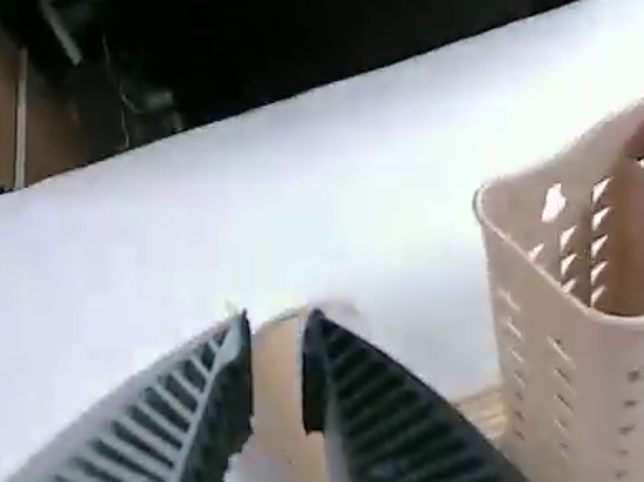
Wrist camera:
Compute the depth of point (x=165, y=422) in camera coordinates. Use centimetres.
Approximately 10.3 cm.
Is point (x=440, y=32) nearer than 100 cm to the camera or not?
Yep
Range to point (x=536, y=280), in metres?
It's roughly 0.234 m from the lens.
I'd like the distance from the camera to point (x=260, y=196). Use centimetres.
50.6 cm, roughly.
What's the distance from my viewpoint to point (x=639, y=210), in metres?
It's about 0.291 m away.
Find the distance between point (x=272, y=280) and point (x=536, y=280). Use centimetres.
Estimated: 24.5 cm.
